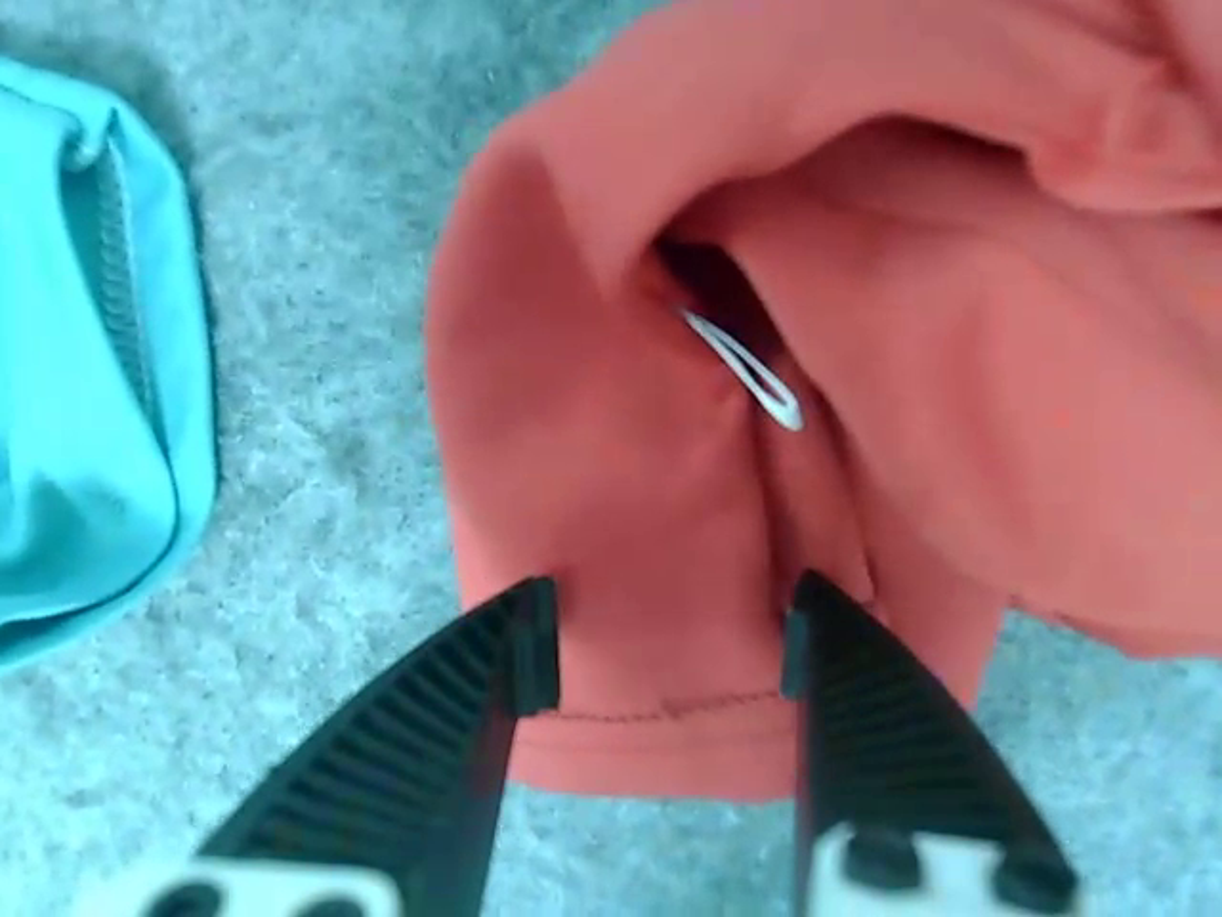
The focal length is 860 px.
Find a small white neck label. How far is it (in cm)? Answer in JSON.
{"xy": [745, 363], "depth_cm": 12.0}
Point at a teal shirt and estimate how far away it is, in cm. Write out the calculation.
Pixel: (107, 440)
Edges: (107, 94), (107, 618)
Size in pixels = 618 − 94 = 524 px
Actual size ≈ 7.9 cm
Distance = focal length × actual size ÷ size in pixels = 860 × 7.9 ÷ 524 = 13.0 cm
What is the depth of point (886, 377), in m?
0.09
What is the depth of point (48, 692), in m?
0.17
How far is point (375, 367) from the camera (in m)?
0.15
